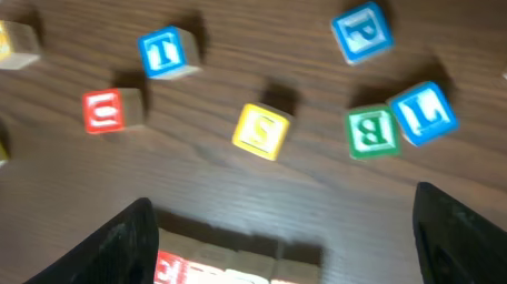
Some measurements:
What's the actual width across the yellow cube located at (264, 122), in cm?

Somewhere near 3.2 centimetres.

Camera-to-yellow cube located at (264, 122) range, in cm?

Looks like 24.0 centimetres.

